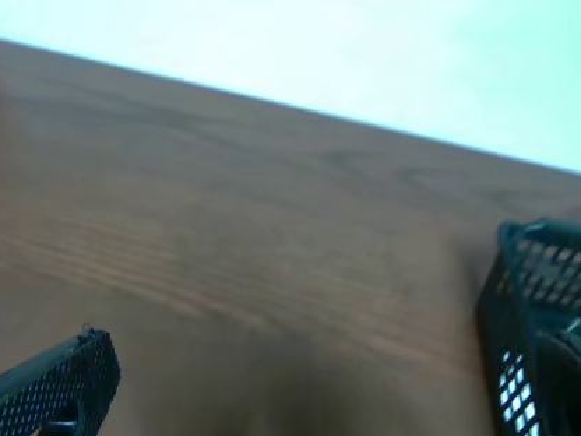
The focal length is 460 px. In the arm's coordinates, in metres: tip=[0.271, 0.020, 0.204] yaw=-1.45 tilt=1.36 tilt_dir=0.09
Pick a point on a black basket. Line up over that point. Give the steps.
Black basket: at (570, 309)
Going straight down, the gripper lands: below the image
Gap right in the image ≈ 0.259 m
Gap up in the image ≈ 0.198 m
Image right, in the arm's axes = (cos(yaw), sin(yaw)) = (cos(-1.45), sin(-1.45)) = (0.121, -0.993)
Image up, in the arm's axes = (-sin(yaw), cos(yaw)) = (0.993, 0.121)
Move = gap right * image right + gap up * image up = 0.259 * (0.121, -0.993) + 0.198 * (0.993, 0.121) = (0.228, -0.233) m
New position = tip + move = (0.271, 0.020) + (0.228, -0.233) = (0.499, -0.213) m
Length of the move = sqrt(0.228^2 + (-0.233)^2) = 0.326 m
Lined up to begin with (within 0.02 m)? 0.326 >= 0.02, so no
